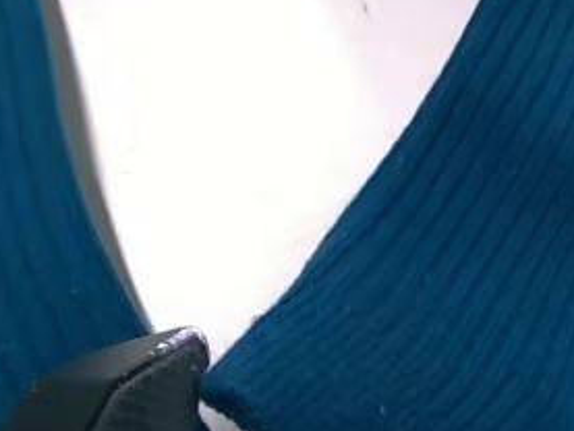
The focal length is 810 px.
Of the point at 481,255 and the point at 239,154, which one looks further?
the point at 239,154

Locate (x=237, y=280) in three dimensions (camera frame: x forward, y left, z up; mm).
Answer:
(119, 7, -10)

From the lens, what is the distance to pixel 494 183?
0.354 feet

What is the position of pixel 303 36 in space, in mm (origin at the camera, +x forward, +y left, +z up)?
(149, -3, 32)

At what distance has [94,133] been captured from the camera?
13.2cm

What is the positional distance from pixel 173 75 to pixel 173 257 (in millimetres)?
35

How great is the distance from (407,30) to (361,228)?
59mm

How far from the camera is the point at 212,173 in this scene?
0.131m

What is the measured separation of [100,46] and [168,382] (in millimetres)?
73

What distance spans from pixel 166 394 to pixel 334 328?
23 millimetres

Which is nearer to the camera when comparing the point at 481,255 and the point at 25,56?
the point at 481,255

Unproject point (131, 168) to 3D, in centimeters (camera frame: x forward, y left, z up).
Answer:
(12.9, 2.3, 0.7)

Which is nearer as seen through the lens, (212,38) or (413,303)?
(413,303)

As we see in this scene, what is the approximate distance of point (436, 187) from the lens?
108mm

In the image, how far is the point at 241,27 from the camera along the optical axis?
0.148 meters

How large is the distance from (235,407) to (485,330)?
0.033 m

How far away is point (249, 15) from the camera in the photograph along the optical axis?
150mm

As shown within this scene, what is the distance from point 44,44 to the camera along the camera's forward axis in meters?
0.138

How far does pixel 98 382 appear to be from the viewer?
0.254 ft

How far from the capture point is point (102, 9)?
0.146 meters
